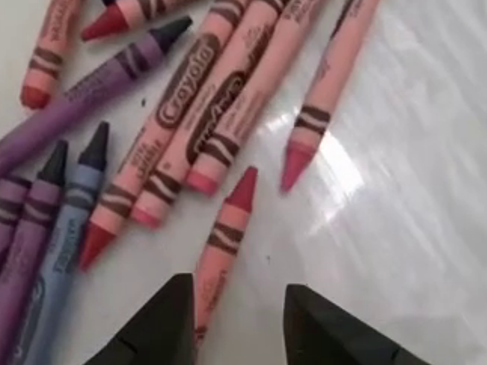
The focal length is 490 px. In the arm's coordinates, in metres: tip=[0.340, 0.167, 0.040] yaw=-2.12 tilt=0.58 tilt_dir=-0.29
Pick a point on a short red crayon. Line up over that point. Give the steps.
Short red crayon: at (223, 242)
Going straight down, the gripper lands at: (255, 305)
Error right in the image ≈ -0.007 m
Error up in the image ≈ 0.016 m
Image right, in the arm's axes = (cos(yaw), sin(yaw)) = (cos(-2.12), sin(-2.12)) = (-0.522, -0.853)
Image up, in the arm's axes = (-sin(yaw), cos(yaw)) = (0.853, -0.522)
Move = error right × image right + error up × image up = -0.007 × (-0.522, -0.853) + 0.016 × (0.853, -0.522) = (0.017, -0.002) m
Target = tip + move = (0.340, 0.167) + (0.017, -0.002) = (0.357, 0.165) m
Distance to move = √(0.017² + (-0.002)²) = 0.017 m
Lined up before the move (within 0.02 m)? 0.017 < 0.02, so yes
